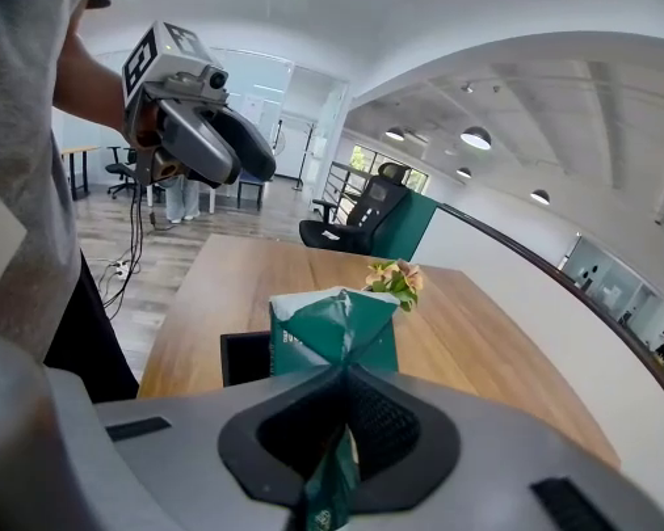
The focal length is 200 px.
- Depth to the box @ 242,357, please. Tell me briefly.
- The depth is 19.1 cm.
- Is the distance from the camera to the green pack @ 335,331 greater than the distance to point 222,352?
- no
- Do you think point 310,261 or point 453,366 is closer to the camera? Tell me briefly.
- Point 453,366, I think.
